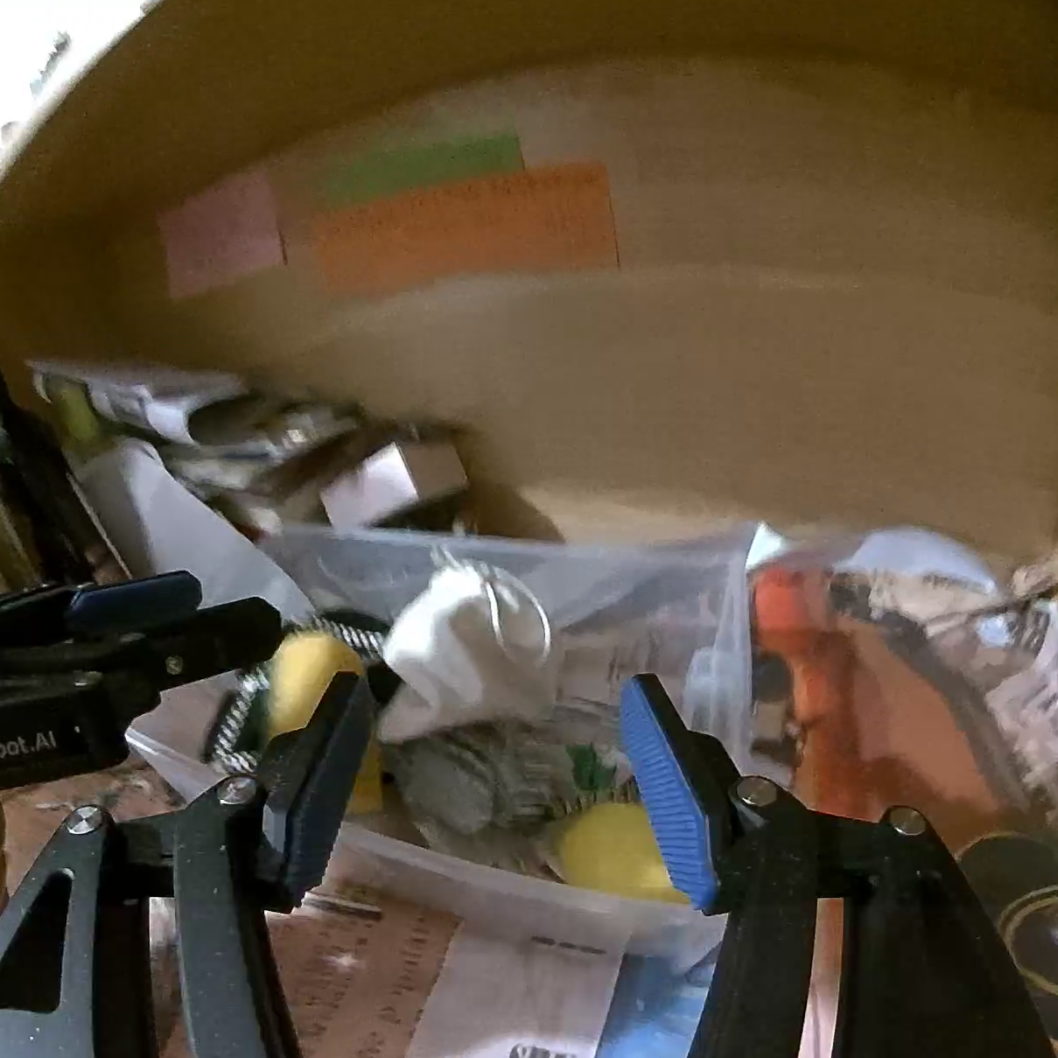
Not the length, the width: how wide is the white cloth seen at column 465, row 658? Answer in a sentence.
The real-world width of the white cloth seen at column 465, row 658 is close to 7.6cm.
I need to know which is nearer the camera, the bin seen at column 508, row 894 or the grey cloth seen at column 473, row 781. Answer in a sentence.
Of the bin seen at column 508, row 894 and the grey cloth seen at column 473, row 781, the lower depth value goes to the bin.
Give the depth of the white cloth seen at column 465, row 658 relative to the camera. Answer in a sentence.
From the viewpoint of this photo, the white cloth seen at column 465, row 658 is 19.1cm away.
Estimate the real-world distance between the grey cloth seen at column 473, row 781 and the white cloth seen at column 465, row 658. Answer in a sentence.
The segment joining the grey cloth seen at column 473, row 781 and the white cloth seen at column 465, row 658 has a length of 4.5cm.
